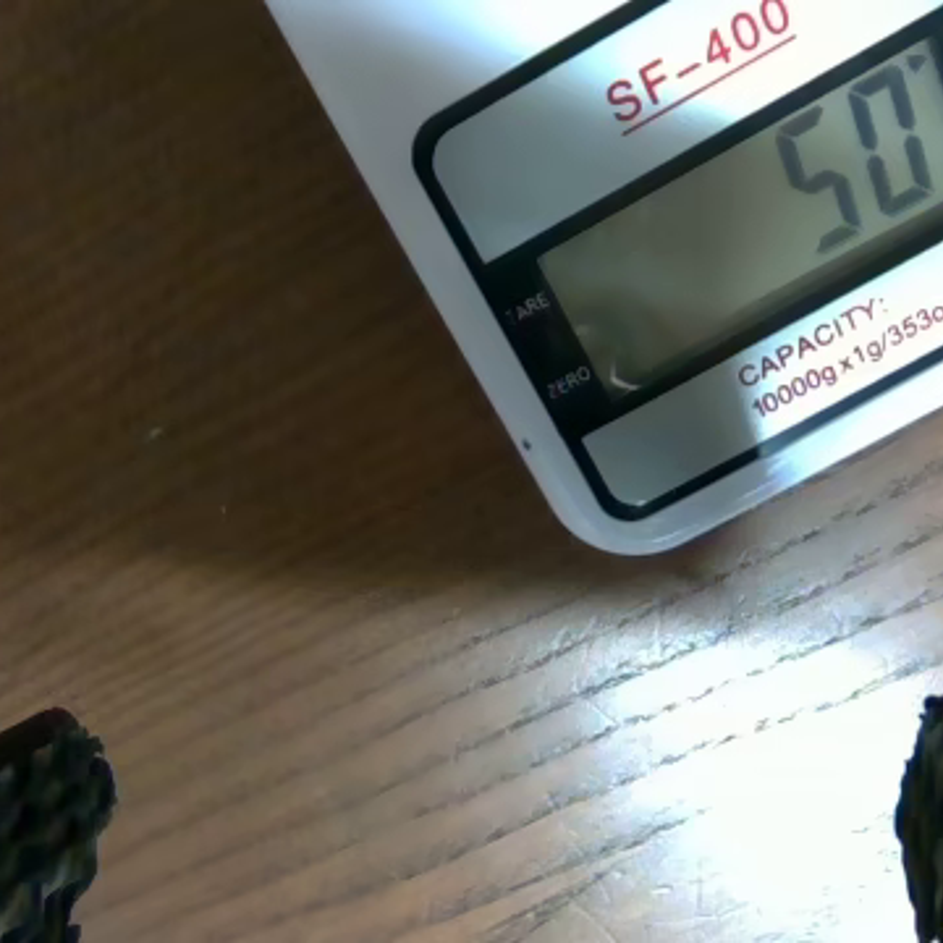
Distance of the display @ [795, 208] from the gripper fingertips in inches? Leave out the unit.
3.0
